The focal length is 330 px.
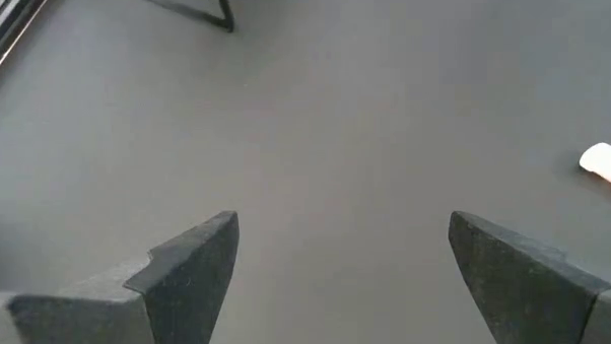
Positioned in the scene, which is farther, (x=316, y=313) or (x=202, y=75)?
(x=202, y=75)

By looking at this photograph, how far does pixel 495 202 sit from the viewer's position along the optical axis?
30.2 cm

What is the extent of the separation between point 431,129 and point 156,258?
29.7 cm

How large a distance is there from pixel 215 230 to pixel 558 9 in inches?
17.52

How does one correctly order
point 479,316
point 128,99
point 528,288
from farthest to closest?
point 128,99, point 479,316, point 528,288

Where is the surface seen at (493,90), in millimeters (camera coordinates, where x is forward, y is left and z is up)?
(329, -191, 83)

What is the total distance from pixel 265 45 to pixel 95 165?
0.666ft

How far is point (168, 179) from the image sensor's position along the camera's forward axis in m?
0.308

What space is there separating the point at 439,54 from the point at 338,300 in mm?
265

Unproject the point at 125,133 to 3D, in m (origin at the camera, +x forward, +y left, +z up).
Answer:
(0.319, 0.174, 0.037)

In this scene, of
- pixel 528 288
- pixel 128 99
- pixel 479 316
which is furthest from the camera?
pixel 128 99

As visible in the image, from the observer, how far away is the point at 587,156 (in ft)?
0.997

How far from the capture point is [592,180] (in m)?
0.307

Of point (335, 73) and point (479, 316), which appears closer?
point (479, 316)

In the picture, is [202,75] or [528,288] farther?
[202,75]

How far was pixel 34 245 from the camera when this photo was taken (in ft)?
0.964

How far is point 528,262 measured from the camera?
0.070 meters

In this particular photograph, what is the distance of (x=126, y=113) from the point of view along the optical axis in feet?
1.062

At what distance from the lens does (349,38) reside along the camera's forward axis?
13.51 inches

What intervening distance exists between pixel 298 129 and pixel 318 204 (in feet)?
0.247

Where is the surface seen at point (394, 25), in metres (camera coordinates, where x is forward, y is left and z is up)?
(0.347, -0.095, 0.156)

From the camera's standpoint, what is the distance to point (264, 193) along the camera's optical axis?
304 mm

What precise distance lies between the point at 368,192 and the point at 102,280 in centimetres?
25.9
